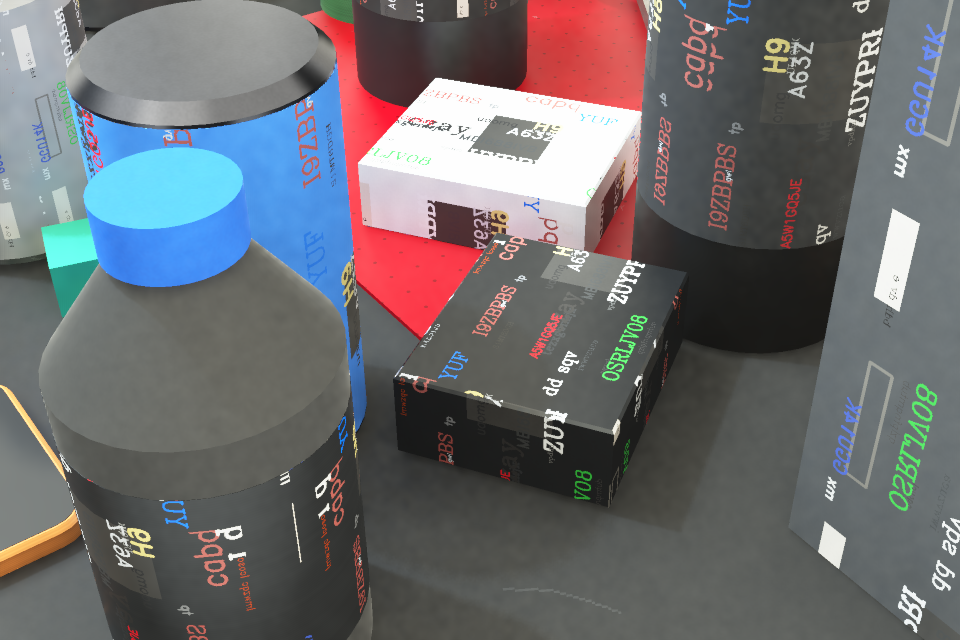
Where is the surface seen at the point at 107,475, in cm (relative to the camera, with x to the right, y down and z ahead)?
(-7.3, 3.1, 24.9)

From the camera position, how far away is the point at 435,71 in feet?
1.729

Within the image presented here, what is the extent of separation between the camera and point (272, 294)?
0.829ft

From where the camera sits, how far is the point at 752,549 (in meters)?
0.340

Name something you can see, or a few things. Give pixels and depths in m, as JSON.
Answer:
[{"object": "bottle", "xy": [206, 418], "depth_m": 0.242}]

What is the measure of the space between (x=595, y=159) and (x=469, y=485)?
14.3 cm

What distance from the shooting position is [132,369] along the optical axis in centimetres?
24.2

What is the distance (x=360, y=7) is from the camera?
530 mm

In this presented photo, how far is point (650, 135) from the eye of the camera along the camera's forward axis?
15.28 inches

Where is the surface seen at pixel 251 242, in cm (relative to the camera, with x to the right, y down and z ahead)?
(-4.6, -1.6, 25.7)

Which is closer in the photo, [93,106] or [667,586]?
[93,106]

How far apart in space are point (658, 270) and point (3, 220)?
22.4 cm

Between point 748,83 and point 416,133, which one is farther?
point 416,133

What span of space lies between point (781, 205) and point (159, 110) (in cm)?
18.2

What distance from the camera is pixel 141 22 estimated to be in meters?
0.323

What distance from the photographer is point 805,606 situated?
0.324 metres

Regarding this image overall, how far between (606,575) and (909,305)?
108 millimetres
